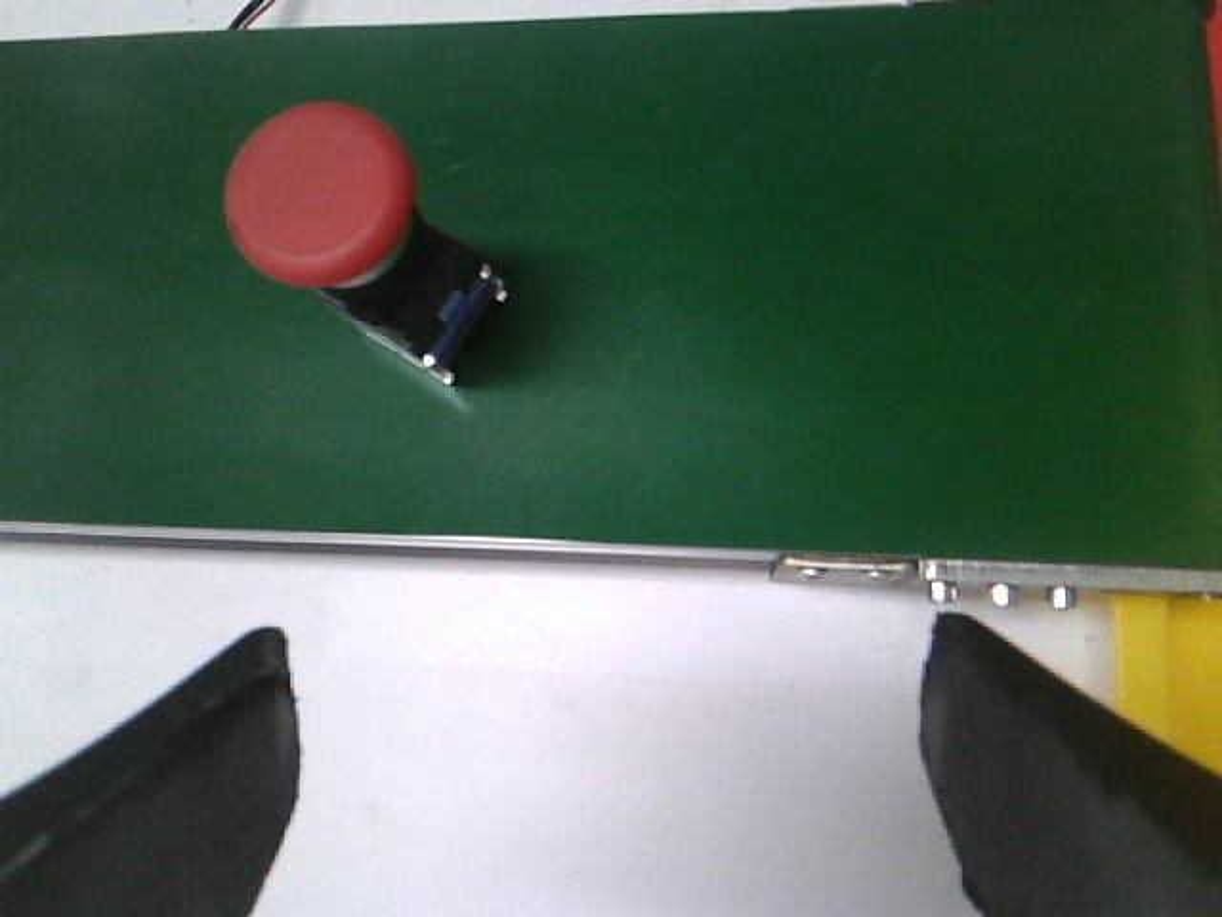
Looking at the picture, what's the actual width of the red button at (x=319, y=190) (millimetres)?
35 millimetres
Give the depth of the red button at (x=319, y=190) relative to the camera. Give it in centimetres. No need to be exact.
17 centimetres
